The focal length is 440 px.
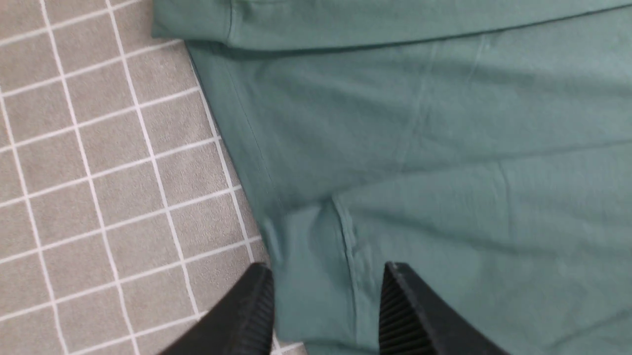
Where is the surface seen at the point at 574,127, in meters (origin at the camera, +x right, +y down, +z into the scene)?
(0.174, -0.038, 0.304)

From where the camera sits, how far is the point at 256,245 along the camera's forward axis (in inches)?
12.29

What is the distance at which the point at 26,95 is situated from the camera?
0.33 metres

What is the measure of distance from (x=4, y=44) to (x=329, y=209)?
0.27 metres

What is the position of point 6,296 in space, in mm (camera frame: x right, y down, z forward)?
(-220, 80, 315)

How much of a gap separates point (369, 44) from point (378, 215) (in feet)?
0.40

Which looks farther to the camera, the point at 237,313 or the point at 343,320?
the point at 343,320

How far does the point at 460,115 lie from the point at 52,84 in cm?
29.5

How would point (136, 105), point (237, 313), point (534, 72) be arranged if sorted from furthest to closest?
point (136, 105)
point (534, 72)
point (237, 313)

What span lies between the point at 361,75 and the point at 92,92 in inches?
7.70

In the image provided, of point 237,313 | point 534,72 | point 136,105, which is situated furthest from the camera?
point 136,105

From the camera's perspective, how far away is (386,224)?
12.24 inches

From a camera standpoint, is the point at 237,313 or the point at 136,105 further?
the point at 136,105

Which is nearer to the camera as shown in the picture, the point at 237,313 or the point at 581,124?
the point at 237,313

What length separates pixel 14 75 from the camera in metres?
0.33

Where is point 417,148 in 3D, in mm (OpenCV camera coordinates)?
(70, -24, 313)

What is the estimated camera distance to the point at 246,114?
0.32 m

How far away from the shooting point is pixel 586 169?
305 millimetres

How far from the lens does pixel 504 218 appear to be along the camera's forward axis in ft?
1.01

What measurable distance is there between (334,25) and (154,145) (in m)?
0.15

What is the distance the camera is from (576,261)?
0.30m

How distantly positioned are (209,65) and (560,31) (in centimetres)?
24.0

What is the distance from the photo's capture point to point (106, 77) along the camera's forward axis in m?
0.33
